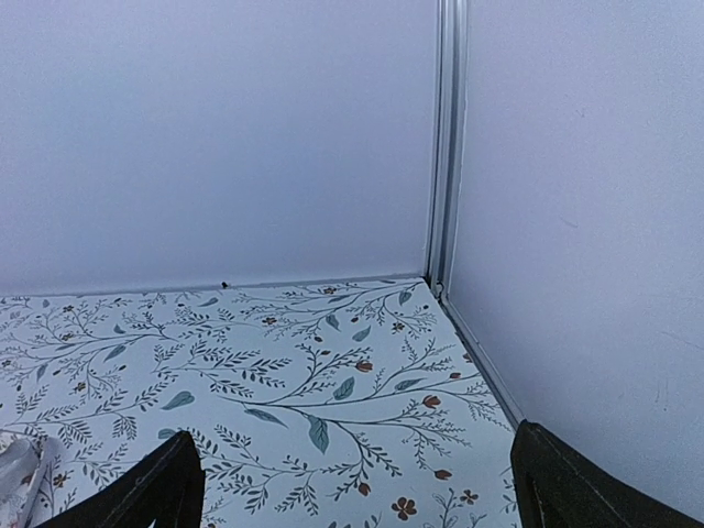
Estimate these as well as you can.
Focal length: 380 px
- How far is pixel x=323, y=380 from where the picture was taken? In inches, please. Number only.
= 12.9
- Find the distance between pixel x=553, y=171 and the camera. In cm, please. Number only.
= 27.3
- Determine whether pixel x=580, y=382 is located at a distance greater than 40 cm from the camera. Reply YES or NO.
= NO.
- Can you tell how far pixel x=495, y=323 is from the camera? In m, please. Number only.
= 0.393
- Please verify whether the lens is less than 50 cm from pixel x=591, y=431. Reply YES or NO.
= YES.
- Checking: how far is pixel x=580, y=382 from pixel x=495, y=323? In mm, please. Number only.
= 153
